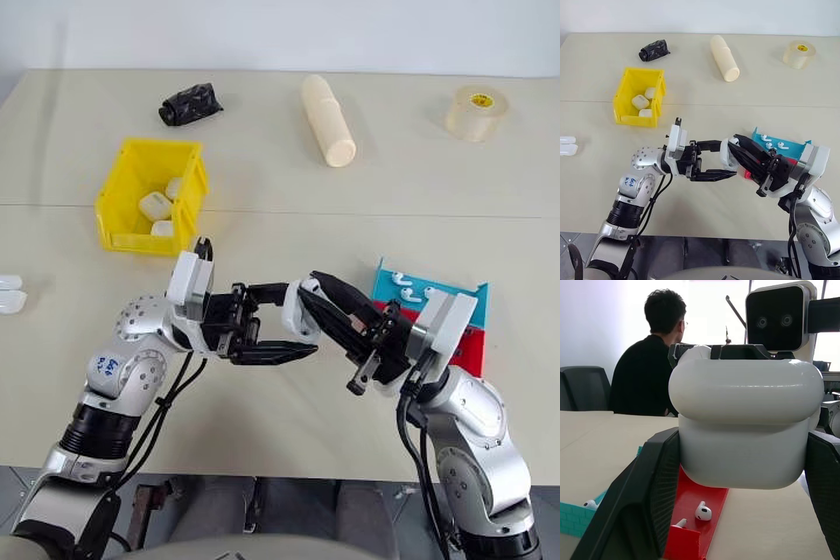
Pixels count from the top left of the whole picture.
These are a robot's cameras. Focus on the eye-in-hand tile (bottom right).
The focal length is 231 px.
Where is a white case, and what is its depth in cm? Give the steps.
Location: (746, 432)
Opposite edges: (678, 412), (808, 431)
Size in pixels = √((808 − 678)² + (431 − 412)²) = 131 px
Physical size ≈ 4.8 cm
Distance = focal length × physical size / size in pixels = 231 × 4.8 / 131 = 8.5 cm
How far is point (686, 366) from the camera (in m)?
0.08
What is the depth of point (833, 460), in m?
0.07
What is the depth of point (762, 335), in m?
0.18
